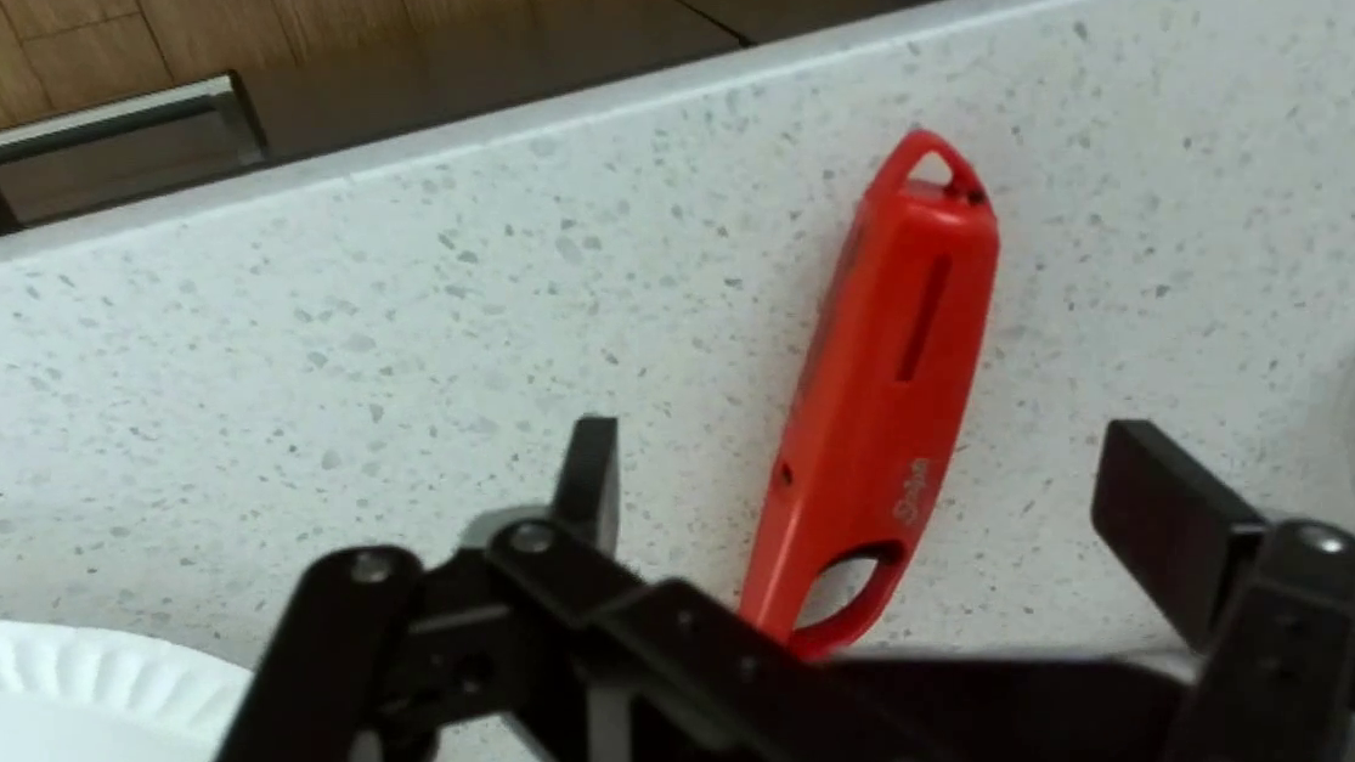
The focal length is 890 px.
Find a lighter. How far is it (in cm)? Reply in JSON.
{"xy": [893, 374], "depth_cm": 19.6}
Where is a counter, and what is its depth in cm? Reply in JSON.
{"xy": [389, 316], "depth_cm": 20.4}
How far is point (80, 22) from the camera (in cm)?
101.7
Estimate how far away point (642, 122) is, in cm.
19.3
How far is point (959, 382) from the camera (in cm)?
20.1
